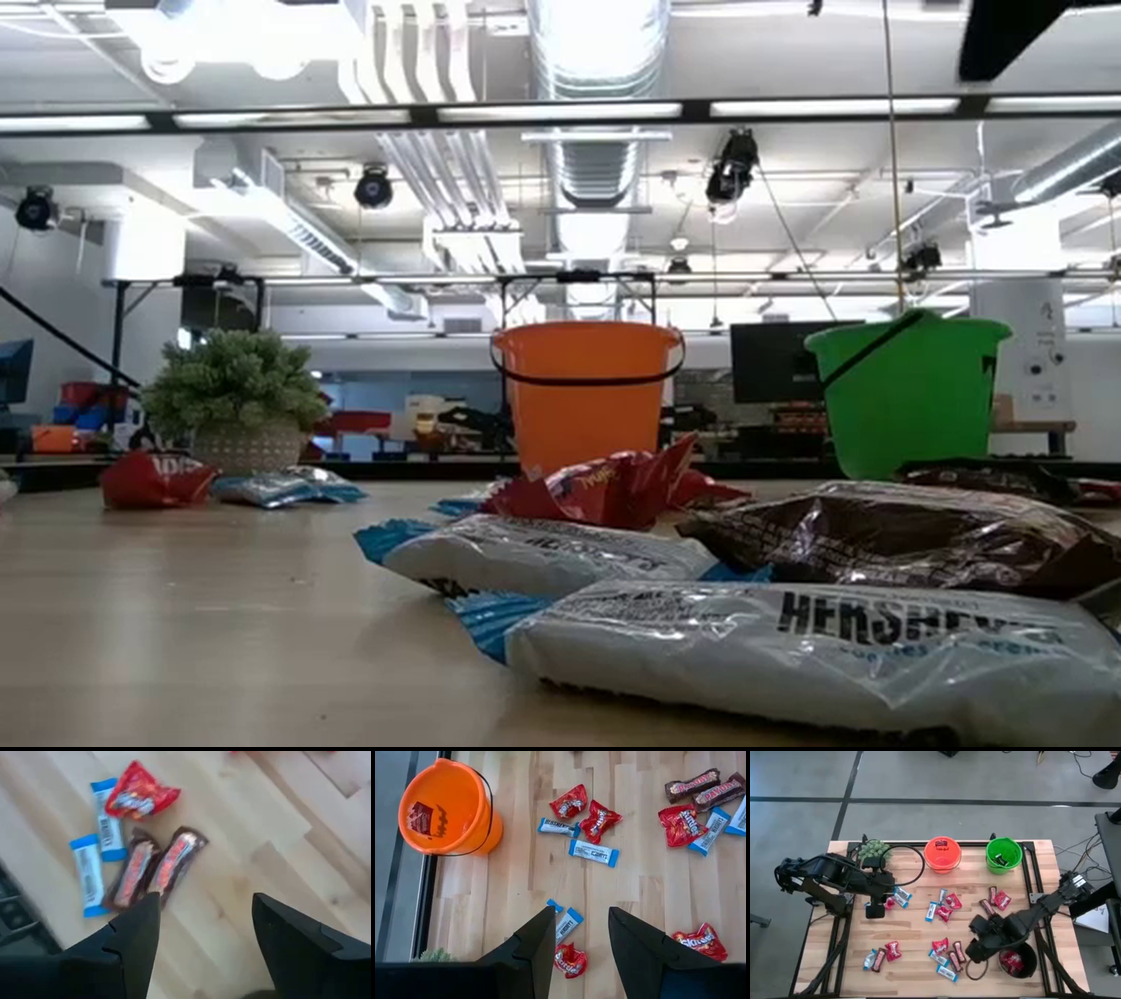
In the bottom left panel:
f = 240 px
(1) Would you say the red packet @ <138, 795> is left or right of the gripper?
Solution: left
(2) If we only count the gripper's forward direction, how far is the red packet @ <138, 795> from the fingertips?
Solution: approximately 18.1 centimetres
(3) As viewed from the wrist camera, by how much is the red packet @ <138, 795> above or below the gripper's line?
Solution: up: 3.3 centimetres
